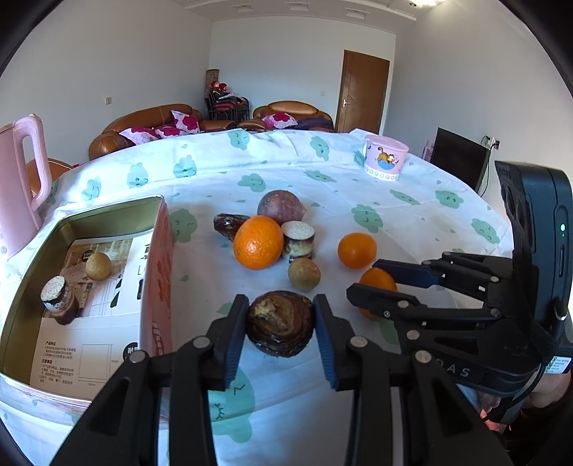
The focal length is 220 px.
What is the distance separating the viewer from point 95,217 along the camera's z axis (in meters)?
0.183

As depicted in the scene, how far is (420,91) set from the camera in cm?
197.3

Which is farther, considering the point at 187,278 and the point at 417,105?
the point at 417,105

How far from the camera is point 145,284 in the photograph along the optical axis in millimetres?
111

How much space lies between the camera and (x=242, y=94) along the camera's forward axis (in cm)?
346.5

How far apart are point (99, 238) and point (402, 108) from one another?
13.050ft

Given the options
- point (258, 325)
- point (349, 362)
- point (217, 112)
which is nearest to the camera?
point (349, 362)

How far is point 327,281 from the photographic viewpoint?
18.9 centimetres

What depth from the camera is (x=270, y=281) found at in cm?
18.3

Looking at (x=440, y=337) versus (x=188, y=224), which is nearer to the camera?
(x=440, y=337)

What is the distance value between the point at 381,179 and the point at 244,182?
0.973 ft

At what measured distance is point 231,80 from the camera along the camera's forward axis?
3.301 meters

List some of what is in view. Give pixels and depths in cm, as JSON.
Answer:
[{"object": "round tan fruit", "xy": [97, 266], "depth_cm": 14.9}, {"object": "dark date", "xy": [227, 224], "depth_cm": 20.5}, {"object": "dark brown wrinkled fruit", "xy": [280, 323], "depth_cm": 10.0}, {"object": "pink tin", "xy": [157, 272], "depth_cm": 13.6}]

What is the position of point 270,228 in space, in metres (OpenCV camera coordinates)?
(-0.008, -0.014, 0.180)

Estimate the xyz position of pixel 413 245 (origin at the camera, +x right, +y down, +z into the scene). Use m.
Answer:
(0.169, 0.000, 0.241)

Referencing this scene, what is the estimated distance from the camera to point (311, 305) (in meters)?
0.114

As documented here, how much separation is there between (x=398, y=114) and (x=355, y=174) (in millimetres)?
3652

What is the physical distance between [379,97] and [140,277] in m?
4.604
